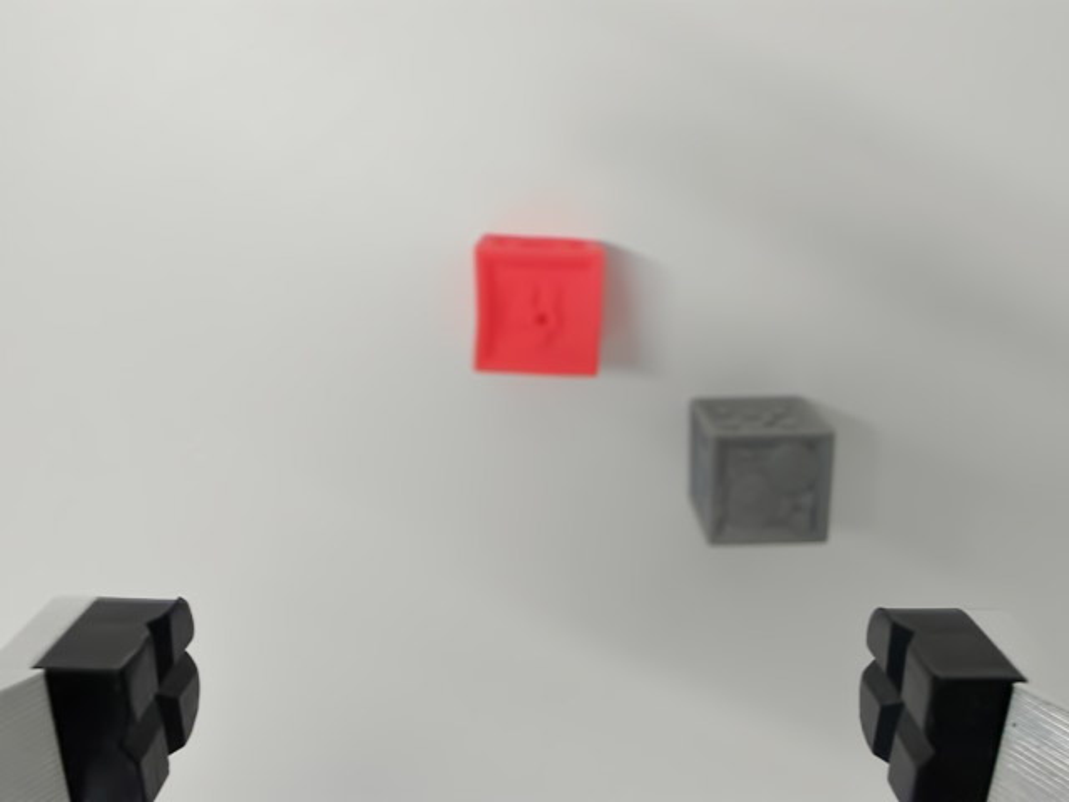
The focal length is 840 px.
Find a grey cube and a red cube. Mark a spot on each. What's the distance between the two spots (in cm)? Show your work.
Grey cube: pixel (762, 451), depth ~ 37.0 cm
Red cube: pixel (540, 284), depth ~ 35.4 cm
Difference in the image plane ~ 12.0 cm
Depth difference = 37.0 - 35.4 = 1.6 cm
Straight-line distance = sqrt(difference in the image plane**2 + depth difference**2) = sqrt(12.0**2 + 1.6**2) = 12.1 cm
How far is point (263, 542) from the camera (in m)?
0.439
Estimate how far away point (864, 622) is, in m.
0.450
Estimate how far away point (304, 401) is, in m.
0.418
